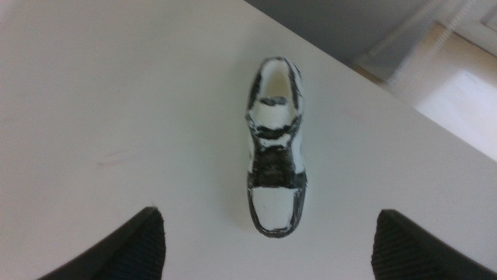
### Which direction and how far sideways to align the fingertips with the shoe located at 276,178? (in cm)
Right by 1.9 cm.

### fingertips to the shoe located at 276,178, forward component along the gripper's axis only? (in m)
Roughly 0.175 m.

